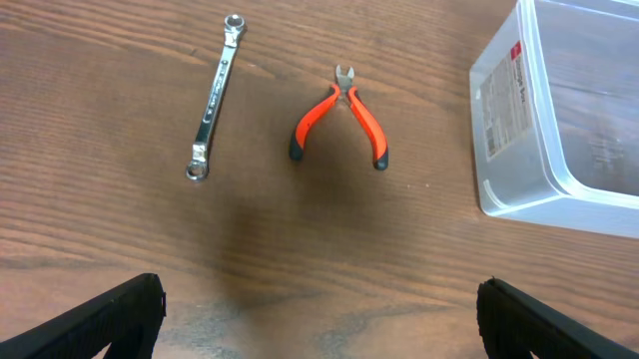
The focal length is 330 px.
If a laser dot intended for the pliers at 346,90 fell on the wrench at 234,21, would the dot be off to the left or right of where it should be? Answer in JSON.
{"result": "left"}
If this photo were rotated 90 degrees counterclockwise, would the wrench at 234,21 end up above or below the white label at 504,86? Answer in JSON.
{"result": "below"}
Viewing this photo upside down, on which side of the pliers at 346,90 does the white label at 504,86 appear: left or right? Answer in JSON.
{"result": "left"}
